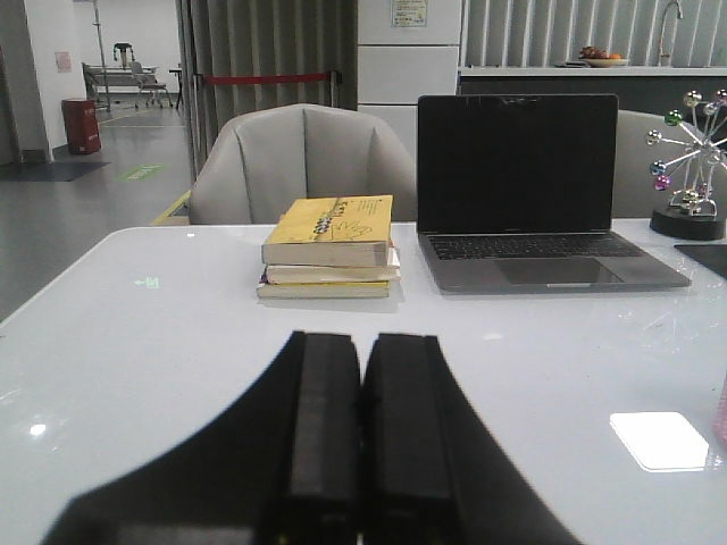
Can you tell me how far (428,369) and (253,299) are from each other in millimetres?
579

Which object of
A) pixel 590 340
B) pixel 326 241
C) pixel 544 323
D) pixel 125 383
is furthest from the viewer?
pixel 326 241

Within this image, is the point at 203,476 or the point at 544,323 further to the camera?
the point at 544,323

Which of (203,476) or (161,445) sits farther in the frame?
(161,445)

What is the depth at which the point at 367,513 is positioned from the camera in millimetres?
71

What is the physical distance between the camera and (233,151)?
3.817ft

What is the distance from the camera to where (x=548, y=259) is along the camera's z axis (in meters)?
0.756

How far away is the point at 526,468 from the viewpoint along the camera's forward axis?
0.389 meters

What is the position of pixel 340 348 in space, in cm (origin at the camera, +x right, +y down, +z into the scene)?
(-0.5, 2.0, 11.0)

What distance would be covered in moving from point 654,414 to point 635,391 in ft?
0.113

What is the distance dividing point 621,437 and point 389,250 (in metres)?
0.349

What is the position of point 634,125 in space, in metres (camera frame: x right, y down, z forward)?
(0.542, -0.245, 1.127)

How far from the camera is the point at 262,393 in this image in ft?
0.304

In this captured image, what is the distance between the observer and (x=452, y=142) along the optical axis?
83.9 cm

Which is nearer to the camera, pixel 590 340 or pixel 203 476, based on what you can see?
pixel 203 476

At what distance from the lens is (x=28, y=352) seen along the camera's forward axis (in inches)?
21.63

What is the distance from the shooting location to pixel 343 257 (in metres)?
0.647

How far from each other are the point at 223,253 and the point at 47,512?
49.4 centimetres

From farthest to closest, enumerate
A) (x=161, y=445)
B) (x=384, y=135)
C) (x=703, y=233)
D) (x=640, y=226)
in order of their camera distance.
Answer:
(x=384, y=135) > (x=640, y=226) > (x=703, y=233) > (x=161, y=445)

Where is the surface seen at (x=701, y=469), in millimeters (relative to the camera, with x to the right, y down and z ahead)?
(232, 153, 386)

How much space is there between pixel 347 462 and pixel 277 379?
24 mm

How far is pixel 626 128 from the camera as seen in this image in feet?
3.737

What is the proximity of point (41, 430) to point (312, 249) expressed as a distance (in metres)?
0.318
